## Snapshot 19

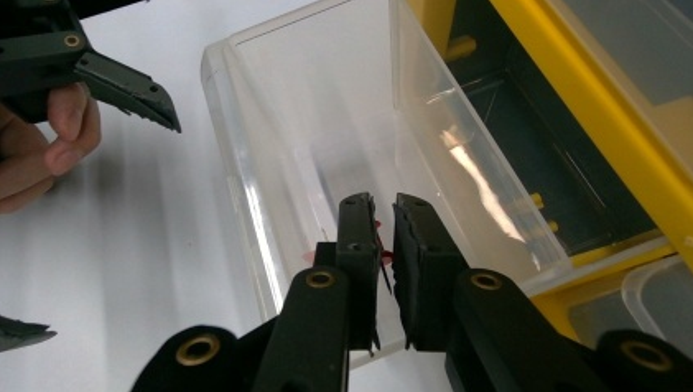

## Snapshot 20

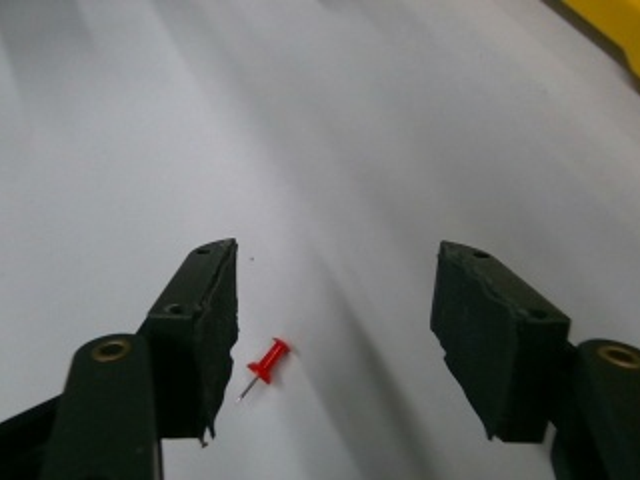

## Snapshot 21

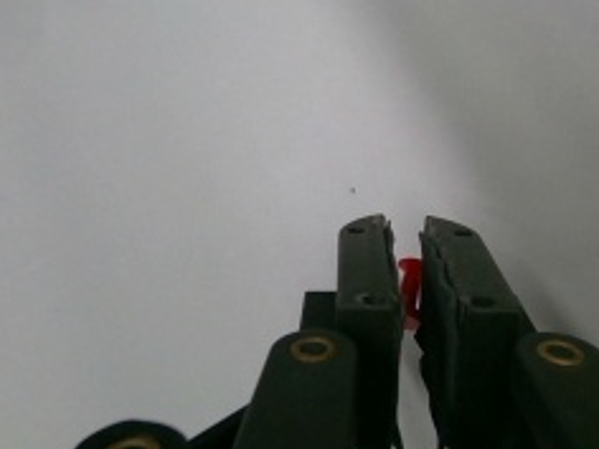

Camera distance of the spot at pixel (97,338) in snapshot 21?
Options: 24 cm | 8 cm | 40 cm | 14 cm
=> 14 cm
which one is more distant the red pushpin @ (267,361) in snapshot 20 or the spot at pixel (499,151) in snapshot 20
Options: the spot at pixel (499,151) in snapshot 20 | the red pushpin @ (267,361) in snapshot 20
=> the spot at pixel (499,151) in snapshot 20
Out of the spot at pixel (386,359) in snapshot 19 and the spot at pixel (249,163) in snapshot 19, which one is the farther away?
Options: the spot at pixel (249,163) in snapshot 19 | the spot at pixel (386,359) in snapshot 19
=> the spot at pixel (386,359) in snapshot 19
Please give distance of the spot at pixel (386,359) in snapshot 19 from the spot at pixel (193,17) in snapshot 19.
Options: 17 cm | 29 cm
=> 29 cm
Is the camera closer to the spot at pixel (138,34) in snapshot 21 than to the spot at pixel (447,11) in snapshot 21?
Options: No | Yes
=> No
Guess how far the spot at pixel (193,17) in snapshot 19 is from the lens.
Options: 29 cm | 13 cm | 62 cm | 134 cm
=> 29 cm
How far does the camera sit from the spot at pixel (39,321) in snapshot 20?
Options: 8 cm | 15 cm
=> 15 cm
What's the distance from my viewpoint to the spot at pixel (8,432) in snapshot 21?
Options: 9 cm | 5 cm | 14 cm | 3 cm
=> 14 cm
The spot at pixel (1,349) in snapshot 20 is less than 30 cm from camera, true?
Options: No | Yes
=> Yes
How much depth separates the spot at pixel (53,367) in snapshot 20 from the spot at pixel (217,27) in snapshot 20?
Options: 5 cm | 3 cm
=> 5 cm
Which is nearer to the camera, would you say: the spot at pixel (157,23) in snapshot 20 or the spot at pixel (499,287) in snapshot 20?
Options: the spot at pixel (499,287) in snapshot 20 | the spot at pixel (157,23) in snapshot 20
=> the spot at pixel (499,287) in snapshot 20
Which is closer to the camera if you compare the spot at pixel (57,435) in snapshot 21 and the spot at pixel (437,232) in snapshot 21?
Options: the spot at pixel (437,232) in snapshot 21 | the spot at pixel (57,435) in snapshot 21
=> the spot at pixel (437,232) in snapshot 21
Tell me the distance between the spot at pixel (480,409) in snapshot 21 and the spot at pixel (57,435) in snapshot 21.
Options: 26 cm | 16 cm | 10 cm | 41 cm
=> 10 cm
